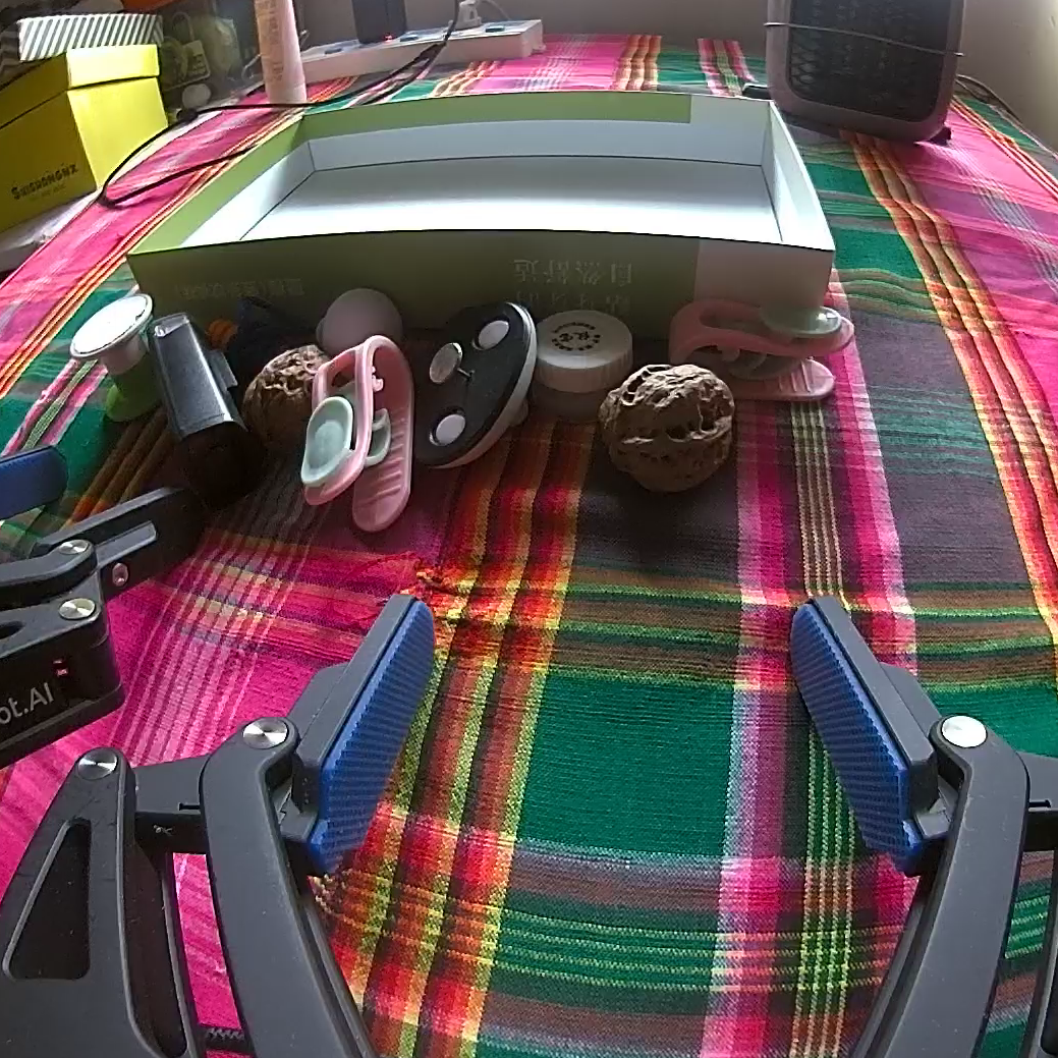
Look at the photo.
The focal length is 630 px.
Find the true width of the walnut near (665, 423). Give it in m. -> 0.029
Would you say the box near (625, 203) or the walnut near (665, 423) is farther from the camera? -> box
